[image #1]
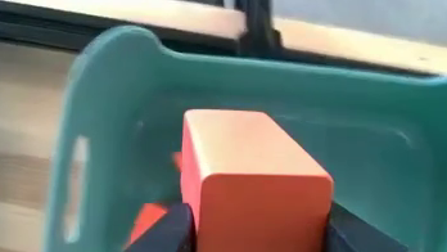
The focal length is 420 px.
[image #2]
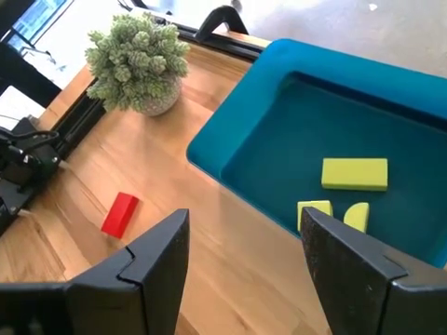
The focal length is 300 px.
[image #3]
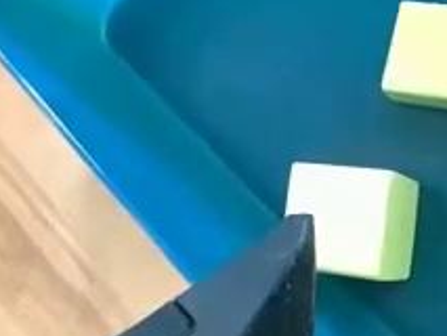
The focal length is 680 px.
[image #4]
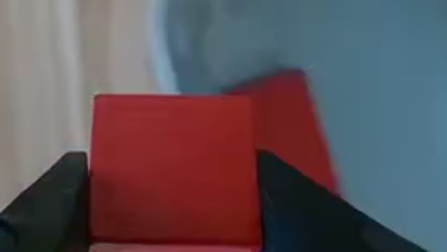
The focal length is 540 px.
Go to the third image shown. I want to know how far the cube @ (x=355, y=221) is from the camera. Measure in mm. 188 mm
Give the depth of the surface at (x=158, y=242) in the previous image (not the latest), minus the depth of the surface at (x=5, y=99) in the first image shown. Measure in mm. -84 mm
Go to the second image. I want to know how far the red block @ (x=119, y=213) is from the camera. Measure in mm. 412 mm
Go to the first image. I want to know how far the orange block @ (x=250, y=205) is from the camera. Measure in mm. 91 mm
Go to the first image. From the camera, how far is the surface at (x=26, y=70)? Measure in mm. 259 mm
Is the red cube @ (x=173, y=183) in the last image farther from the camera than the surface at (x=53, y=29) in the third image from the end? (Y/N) N
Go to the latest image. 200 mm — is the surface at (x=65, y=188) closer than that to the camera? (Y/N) Y
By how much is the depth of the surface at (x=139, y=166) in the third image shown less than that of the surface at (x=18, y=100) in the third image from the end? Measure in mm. 589 mm
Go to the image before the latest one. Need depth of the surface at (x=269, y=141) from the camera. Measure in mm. 238 mm
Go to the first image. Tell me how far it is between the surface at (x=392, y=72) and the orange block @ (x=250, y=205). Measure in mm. 206 mm
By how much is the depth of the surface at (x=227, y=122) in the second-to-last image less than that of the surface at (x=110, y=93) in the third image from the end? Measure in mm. 160 mm
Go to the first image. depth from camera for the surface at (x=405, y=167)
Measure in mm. 258 mm
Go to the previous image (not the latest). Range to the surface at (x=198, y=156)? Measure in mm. 246 mm
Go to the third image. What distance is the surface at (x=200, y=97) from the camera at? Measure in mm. 256 mm
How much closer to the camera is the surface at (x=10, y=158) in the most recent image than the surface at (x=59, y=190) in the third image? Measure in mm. 65 mm
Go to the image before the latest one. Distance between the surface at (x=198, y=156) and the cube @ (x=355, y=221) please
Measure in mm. 76 mm
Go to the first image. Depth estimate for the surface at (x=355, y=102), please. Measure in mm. 248 mm
